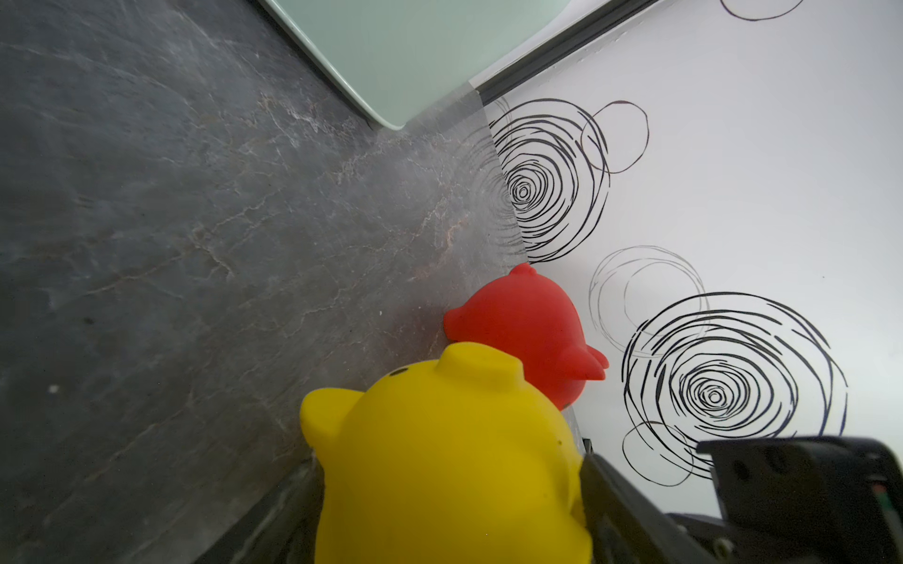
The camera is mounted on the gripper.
* **gap fingertips the red piggy bank:** 0.155 meters
